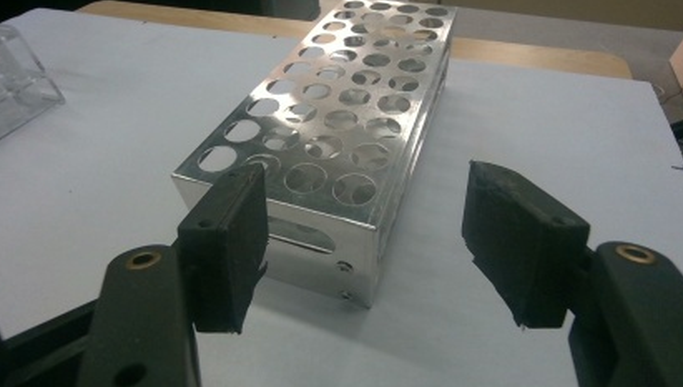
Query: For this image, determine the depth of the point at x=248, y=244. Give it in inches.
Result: 3
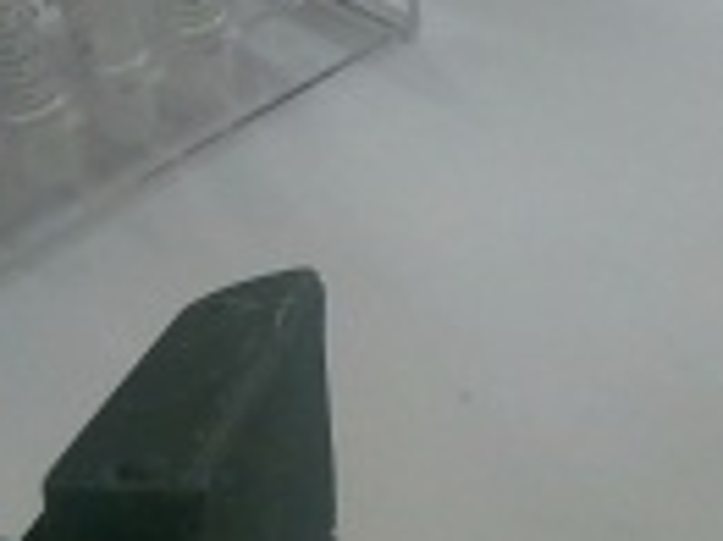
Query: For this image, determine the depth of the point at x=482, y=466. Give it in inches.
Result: 9
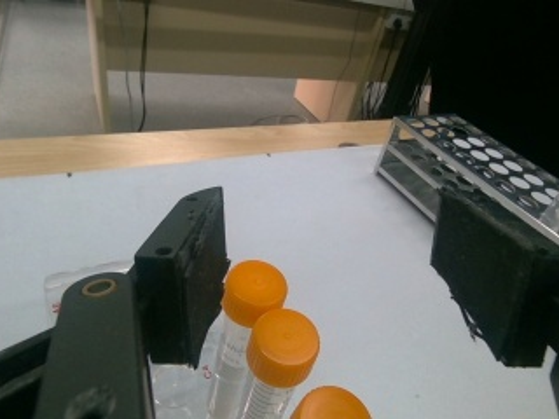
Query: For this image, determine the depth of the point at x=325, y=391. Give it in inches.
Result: 4
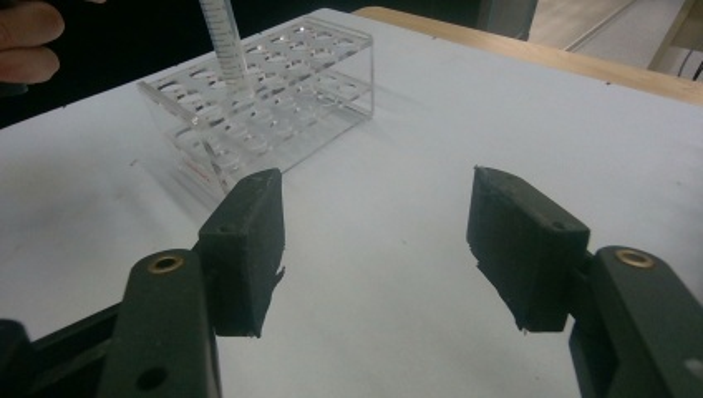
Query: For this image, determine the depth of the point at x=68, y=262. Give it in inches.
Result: 9
